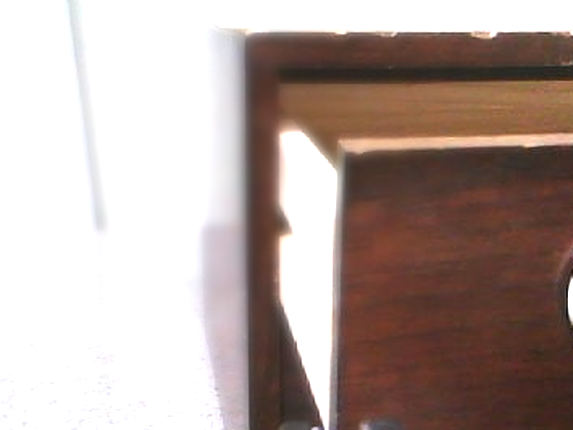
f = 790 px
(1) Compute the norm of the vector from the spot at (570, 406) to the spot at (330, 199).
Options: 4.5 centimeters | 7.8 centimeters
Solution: 7.8 centimeters
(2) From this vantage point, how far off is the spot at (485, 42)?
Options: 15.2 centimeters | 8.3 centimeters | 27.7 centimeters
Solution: 27.7 centimeters
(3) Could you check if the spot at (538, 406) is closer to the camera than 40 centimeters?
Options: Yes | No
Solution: Yes
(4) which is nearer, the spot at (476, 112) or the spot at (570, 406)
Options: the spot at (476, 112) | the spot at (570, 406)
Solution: the spot at (570, 406)
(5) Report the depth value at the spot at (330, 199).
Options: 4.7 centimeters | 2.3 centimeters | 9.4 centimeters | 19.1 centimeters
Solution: 19.1 centimeters
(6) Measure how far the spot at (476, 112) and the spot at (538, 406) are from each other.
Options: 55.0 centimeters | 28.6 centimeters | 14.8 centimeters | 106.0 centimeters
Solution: 14.8 centimeters
